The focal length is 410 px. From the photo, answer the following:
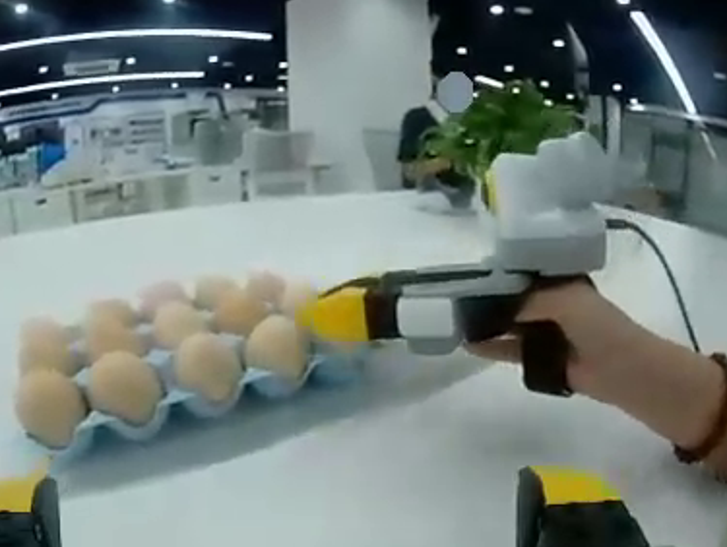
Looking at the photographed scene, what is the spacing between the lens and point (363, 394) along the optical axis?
27.7 centimetres

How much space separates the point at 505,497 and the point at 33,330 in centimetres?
31.7

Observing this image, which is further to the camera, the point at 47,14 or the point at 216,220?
the point at 47,14

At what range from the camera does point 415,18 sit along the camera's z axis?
3.469 m

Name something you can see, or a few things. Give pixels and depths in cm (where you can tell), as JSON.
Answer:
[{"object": "blue egg tray", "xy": [313, 373], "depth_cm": 26.8}, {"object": "potted plant", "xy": [497, 134], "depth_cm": 81.4}, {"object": "bracelet", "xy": [724, 410]}]

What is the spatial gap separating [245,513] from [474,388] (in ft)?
0.611

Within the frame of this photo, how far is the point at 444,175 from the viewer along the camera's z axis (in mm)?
1065

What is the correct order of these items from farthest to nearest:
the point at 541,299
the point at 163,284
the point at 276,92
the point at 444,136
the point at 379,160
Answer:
1. the point at 276,92
2. the point at 379,160
3. the point at 444,136
4. the point at 163,284
5. the point at 541,299

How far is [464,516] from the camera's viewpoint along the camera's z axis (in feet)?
0.578

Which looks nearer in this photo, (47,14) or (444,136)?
(444,136)

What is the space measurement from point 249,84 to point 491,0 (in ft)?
11.803

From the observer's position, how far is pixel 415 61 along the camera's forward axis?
11.749 ft

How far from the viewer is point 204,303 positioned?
12.02 inches

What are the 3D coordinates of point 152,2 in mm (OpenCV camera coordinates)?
(-2236, -3190, 3526)

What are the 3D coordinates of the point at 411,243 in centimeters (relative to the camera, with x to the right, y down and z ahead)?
(8.5, -5.2, 70.9)

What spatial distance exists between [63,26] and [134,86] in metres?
1.534

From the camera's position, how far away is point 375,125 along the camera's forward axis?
3.497 metres

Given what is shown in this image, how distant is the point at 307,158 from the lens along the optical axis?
3.105 m
